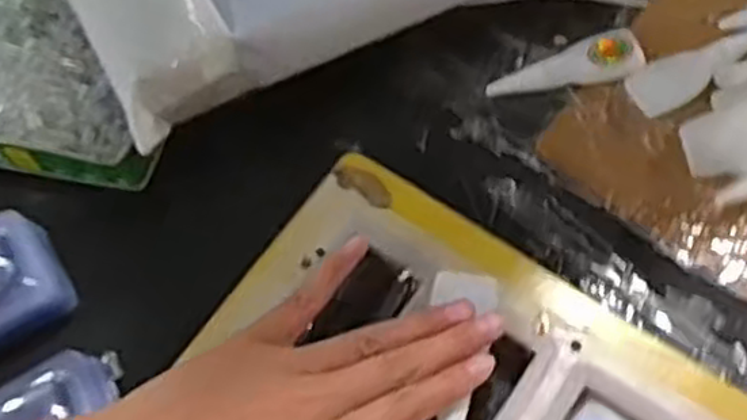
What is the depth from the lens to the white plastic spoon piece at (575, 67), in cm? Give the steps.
Edges: (485, 94), (642, 48)
Physical span across the line of sight: about 9.0 cm
Span in the image = sqrt((642 - 485)^2 + (94 - 48)^2) = 164 px
Focal length: about 920 px
Depth = focal length * physical span / span in the image = 920 * 9.0 / 164 = 50.5 cm
